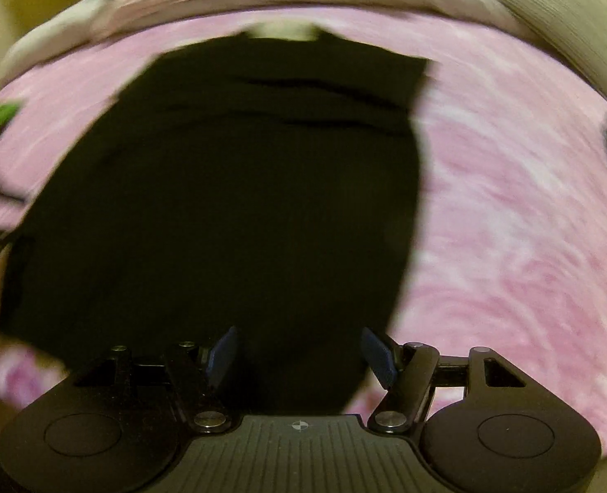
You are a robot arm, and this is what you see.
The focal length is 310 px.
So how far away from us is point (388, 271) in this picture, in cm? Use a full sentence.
In camera coordinates, point (388, 271) has a depth of 21.1 centimeters.

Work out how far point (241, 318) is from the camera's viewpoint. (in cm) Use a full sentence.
The z-distance from the camera to point (241, 318) is 20.1 centimeters.

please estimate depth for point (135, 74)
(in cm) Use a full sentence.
Relative to the camera, point (135, 74) sits at a depth of 39.1 centimeters.

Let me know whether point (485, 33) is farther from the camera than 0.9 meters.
no

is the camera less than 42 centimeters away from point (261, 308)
yes

